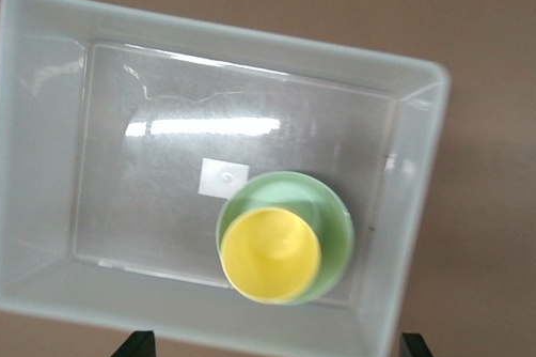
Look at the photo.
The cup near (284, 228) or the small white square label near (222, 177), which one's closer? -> The cup is in front.
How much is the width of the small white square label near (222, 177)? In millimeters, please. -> Something like 43 millimeters.
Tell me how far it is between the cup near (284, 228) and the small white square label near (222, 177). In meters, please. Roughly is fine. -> Close to 0.11 meters.
